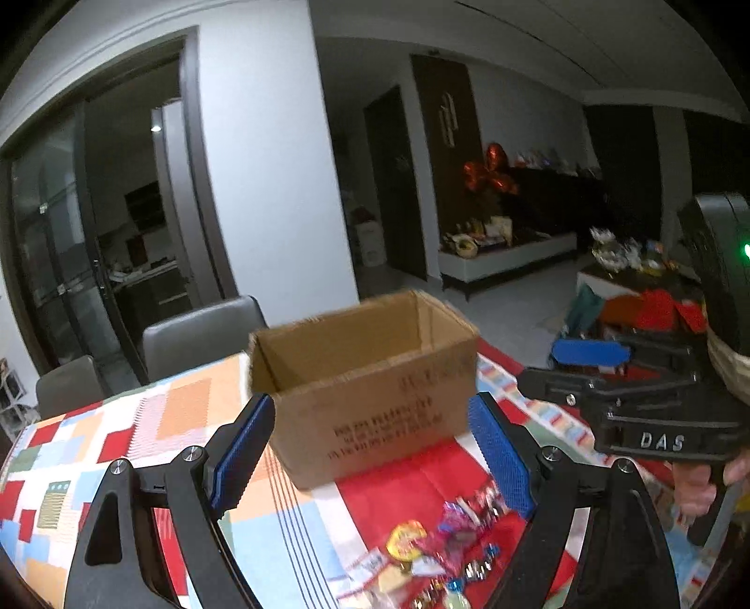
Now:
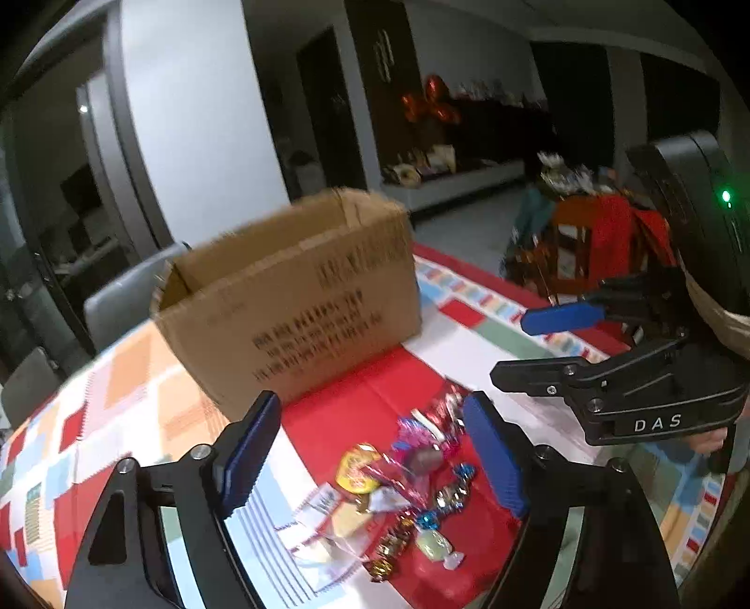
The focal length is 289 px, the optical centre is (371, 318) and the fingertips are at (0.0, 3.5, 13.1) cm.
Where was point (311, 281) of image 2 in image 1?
[392, 390]
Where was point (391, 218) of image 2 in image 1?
[466, 340]
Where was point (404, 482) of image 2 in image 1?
[443, 554]
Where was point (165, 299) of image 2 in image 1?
[254, 380]
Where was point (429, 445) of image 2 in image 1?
[467, 528]
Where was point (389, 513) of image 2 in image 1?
[426, 577]
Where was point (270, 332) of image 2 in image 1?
[350, 425]
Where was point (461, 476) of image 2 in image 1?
[488, 554]
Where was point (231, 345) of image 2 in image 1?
[315, 431]
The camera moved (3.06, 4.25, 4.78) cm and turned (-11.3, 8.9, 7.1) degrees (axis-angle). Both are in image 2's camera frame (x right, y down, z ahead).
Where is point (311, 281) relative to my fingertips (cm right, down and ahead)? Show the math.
In image 1: (392, 390)
Lens distortion: small
With the camera's turn undone = (392, 390) rotated by (11.3, -8.9, -7.1) degrees = (352, 331)
Shift in y = 331 - 281 = 50 px
Pixels from centre = 331 - 318 = 13 px
Depth = (focal length * move down - pixels from centre * move ahead) / shift = (289 * 4.25 - 13 * 4.78) / 50 = (1228.25 - 62.14) / 50 = 1166.11 / 50 = 23.3 cm
Right of the camera = (x - centre x) * depth / focal length = (311 - 371) * 23.3 / 289 = -4.8 cm
Down from the camera = (y - centre y) * depth / focal length = (281 - 318) * 23.3 / 289 = -3.0 cm
Offset = (right, down, depth) - fingertips = (-4.8, -3.0, 23.3) - (0.0, 3.5, 13.1) = (-4.8, -6.5, 10.2) cm
Would closing now pinch that exact spot? no
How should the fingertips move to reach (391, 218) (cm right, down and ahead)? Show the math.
In image 1: (466, 340)
Lens distortion: too large to triangulate
Depth ~ 23.0 cm
Right of the camera ~ 1.6 cm
Down from the camera ~ -8.3 cm
Offset = (right, down, depth) - fingertips = (1.6, -8.3, 23.0) - (0.0, 3.5, 13.1) = (1.6, -11.8, 9.9) cm
Would closing now pinch that exact spot? no
